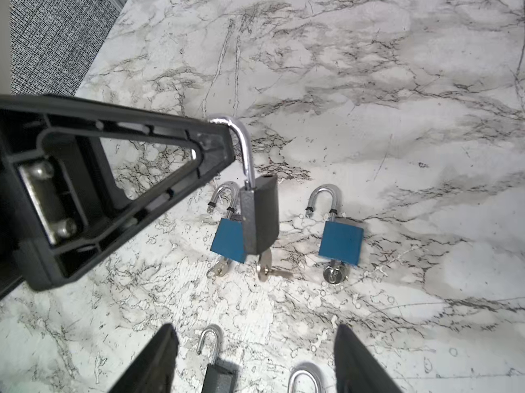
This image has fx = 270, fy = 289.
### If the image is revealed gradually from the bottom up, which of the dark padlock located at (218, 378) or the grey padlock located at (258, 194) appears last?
the grey padlock

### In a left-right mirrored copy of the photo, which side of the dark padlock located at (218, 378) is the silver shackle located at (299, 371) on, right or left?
left

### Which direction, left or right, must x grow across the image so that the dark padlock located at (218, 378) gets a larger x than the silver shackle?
left

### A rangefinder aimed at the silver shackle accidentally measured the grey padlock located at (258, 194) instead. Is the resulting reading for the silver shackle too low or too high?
too low

